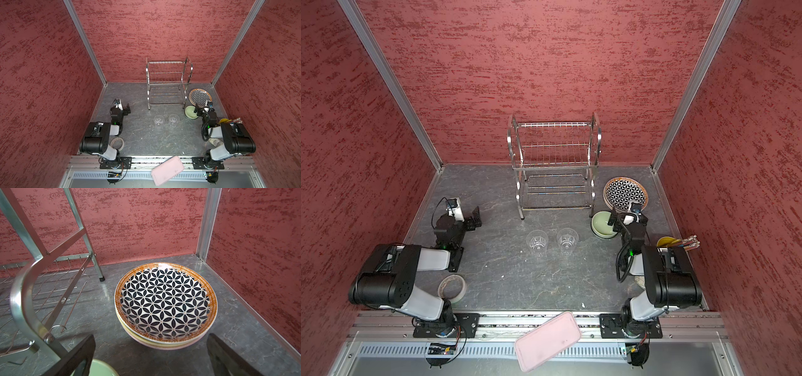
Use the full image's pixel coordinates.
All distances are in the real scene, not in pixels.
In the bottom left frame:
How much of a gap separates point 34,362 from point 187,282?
33.3 centimetres

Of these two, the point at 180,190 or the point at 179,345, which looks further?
the point at 180,190

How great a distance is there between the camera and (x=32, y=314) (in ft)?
0.398

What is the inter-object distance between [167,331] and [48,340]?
165mm

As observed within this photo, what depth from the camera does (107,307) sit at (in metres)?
0.283

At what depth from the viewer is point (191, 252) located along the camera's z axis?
0.505 m

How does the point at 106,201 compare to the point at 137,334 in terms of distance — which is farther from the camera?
the point at 106,201

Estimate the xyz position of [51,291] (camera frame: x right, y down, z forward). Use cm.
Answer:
(-28.9, 2.7, 33.1)

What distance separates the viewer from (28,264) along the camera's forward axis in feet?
0.431

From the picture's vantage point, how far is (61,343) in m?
0.223

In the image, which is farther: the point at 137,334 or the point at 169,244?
the point at 169,244

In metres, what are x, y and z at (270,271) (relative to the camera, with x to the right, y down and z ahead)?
(0.269, -0.023, 0.256)

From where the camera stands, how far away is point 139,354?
0.656 feet

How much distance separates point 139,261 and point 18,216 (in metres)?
0.340

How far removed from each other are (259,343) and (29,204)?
648 millimetres

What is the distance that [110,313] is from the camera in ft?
0.876

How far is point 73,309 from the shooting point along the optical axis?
0.283 meters
